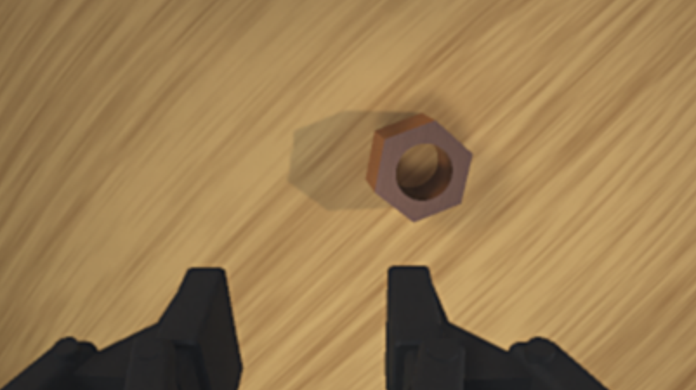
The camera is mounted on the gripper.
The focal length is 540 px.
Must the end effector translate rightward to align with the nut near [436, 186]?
Yes.
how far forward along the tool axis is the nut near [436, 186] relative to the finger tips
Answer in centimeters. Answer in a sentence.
The approach-axis offset between the TCP and the nut near [436, 186] is 12.9 cm.
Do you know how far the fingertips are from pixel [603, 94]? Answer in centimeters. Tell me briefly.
Straight-line range from the fingertips to pixel [603, 94]: 20.7 cm.
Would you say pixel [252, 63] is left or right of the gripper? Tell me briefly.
To grasp pixel [252, 63], the jaws have to slide left.
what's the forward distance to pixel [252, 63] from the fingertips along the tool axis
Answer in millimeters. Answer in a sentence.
To be level with pixel [252, 63], the gripper must still advance 134 mm.
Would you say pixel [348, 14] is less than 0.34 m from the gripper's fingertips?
Yes.
